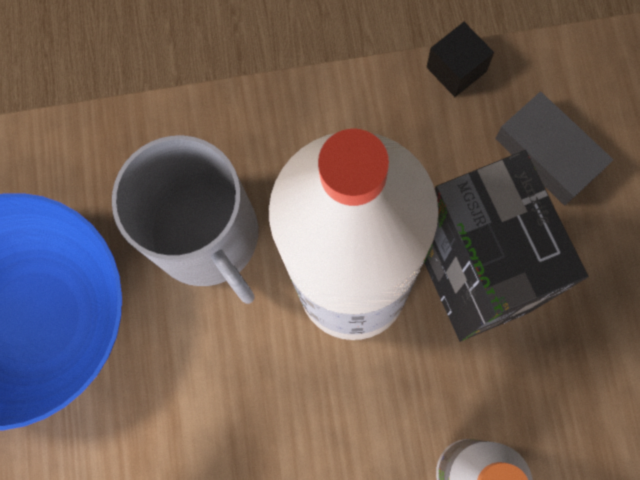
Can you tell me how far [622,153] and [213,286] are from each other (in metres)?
0.356

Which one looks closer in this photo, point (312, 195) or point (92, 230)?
point (312, 195)

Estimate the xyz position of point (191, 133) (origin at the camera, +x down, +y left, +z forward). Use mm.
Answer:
(-91, 110, 668)

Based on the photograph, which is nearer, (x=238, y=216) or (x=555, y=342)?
(x=238, y=216)

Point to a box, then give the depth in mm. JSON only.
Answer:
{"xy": [499, 246], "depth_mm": 470}

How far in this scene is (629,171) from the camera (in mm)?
644

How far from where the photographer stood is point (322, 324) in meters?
0.575

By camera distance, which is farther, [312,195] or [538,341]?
[538,341]

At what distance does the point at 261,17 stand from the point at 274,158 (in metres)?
0.950

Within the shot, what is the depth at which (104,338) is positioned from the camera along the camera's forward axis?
23.85 inches

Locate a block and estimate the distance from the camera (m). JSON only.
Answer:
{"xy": [459, 59], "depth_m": 0.633}

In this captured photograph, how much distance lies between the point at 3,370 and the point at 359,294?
361mm

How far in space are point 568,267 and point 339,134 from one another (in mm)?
203

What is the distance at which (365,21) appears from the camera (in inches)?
59.86

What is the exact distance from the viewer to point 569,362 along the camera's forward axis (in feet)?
2.005

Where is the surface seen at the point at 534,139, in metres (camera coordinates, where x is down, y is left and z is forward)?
(-0.081, -0.172, 0.625)

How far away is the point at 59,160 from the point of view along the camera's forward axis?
26.26 inches

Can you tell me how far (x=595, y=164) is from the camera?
0.618 meters

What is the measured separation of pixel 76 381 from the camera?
59.7cm
